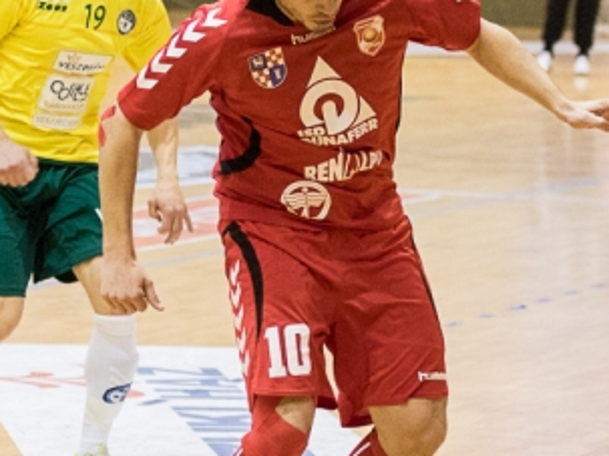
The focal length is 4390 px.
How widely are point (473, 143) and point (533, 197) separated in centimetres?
528

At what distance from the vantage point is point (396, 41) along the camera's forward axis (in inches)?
413

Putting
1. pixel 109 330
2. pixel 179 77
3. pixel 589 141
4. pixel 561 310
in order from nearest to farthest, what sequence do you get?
pixel 179 77, pixel 109 330, pixel 561 310, pixel 589 141

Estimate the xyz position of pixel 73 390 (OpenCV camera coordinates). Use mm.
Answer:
(-890, 627, 16871)

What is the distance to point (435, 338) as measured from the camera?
1061 cm

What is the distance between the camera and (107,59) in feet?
47.2

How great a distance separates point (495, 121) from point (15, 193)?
72.9 feet

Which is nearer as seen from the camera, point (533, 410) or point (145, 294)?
point (145, 294)

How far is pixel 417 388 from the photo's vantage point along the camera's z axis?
10.4 meters

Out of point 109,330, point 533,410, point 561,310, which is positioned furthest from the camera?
point 561,310

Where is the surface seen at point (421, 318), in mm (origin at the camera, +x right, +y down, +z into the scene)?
(281, 218, 10595)

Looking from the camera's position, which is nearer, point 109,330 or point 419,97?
point 109,330

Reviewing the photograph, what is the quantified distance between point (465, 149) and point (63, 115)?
18291 millimetres

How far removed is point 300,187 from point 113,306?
21.7 inches

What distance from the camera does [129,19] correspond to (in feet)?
47.1

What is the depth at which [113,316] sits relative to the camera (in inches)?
554

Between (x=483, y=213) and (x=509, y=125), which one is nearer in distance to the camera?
(x=483, y=213)

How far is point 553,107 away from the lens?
1059 cm

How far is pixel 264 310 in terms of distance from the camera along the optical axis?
1044cm

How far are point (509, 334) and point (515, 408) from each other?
9.23 ft

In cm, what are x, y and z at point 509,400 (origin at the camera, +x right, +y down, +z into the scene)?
(79, 67, 1693)

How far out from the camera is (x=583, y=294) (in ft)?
70.7

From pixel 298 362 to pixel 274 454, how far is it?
0.76 ft
